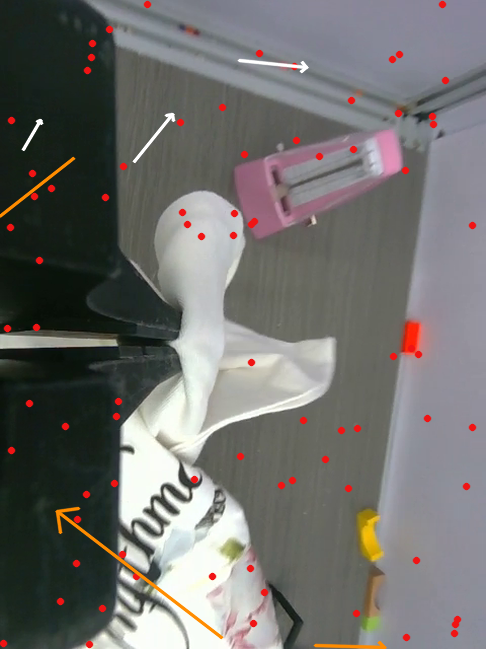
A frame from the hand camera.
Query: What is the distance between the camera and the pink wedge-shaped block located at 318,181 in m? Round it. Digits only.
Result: 0.46
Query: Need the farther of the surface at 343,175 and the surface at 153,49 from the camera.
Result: surface at 153,49
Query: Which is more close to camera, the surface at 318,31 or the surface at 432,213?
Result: surface at 318,31
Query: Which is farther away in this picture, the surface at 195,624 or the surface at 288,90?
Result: surface at 288,90
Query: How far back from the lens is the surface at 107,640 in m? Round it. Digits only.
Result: 0.19
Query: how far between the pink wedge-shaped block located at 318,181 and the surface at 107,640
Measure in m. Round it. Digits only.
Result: 0.42
